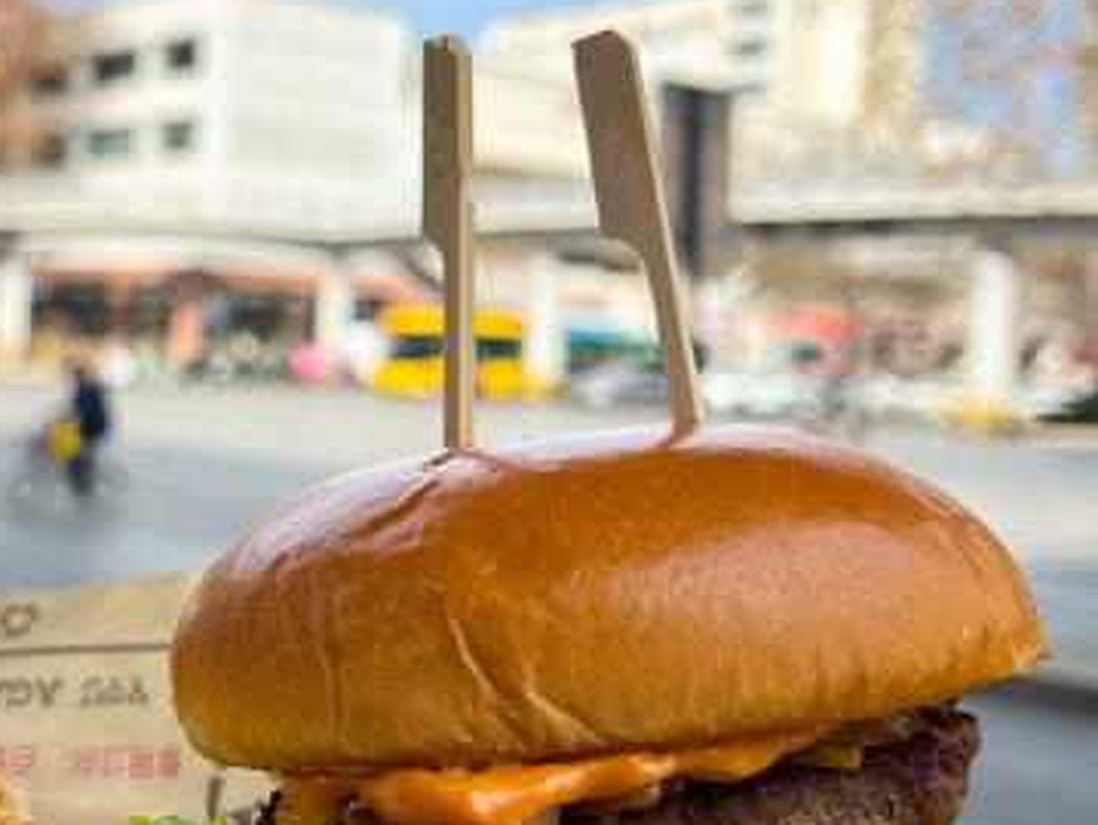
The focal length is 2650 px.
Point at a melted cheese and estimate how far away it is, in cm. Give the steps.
Pixel: (516, 786)
Edges: (277, 817), (817, 737)
Apparent size = sqrt((817 - 277)^2 + (817 - 737)^2) = 546 px
Physical size ≈ 6.8 cm
Distance = focal length * physical size / apparent size = 2650 * 6.8 / 546 = 33.0 cm
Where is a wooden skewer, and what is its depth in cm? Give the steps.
Pixel: (452, 225)
Edges: (446, 35), (461, 446)
Apparent size = sqrt((461 - 446)^2 + (446 - 35)^2) = 411 px
Physical size ≈ 6.1 cm
Distance = focal length * physical size / apparent size = 2650 * 6.1 / 411 = 39.3 cm
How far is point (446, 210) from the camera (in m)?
0.39
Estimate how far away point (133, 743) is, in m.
0.45
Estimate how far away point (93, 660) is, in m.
0.45
